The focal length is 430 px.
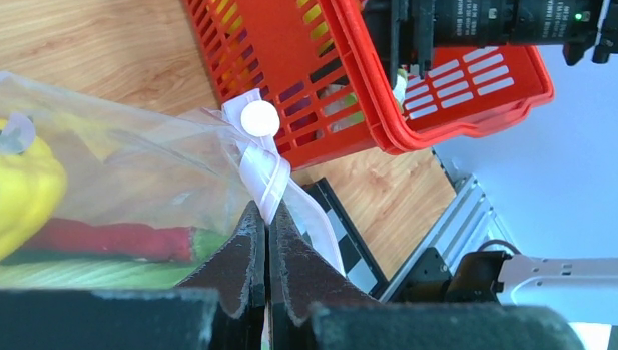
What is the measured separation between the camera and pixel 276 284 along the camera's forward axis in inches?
3.29

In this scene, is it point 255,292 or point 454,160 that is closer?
point 255,292

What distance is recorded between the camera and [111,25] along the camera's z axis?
448 millimetres

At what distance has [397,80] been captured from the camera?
350 millimetres

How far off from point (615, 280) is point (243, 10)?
435 millimetres

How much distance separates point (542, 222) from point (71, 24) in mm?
799

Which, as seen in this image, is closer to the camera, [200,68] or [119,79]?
[119,79]

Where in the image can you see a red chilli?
[105, 240]

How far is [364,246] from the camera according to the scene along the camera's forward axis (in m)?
0.545

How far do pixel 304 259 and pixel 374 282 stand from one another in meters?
0.460

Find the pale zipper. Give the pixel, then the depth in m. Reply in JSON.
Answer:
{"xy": [272, 178], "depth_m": 0.139}

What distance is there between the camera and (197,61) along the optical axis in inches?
20.00

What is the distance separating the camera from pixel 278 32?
376 millimetres

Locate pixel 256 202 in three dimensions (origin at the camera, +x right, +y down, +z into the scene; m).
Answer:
(-0.017, 0.008, 0.135)

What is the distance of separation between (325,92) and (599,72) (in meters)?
0.492

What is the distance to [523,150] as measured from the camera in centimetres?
76.2

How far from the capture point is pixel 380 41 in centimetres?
33.5

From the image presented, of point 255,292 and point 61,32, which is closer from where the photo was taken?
point 255,292

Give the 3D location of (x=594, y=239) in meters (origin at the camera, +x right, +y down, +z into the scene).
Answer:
(0.475, 0.107, 0.765)
